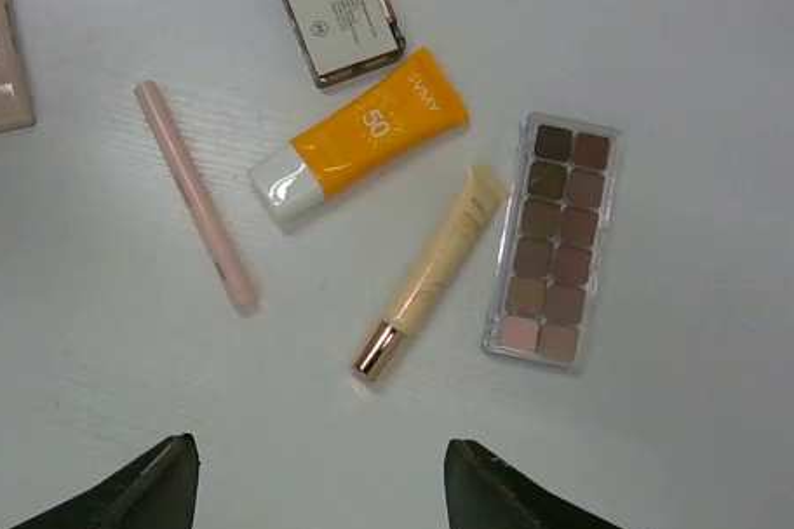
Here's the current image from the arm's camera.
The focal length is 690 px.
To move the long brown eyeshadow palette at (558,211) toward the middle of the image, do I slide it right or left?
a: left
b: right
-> a
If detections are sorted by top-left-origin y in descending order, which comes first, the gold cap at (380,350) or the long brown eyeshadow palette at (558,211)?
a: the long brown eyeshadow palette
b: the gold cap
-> b
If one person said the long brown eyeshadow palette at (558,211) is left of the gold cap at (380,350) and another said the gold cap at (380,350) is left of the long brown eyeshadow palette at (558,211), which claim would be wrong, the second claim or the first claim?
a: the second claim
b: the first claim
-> b
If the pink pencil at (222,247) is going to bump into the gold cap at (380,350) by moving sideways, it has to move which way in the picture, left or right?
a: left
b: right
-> b
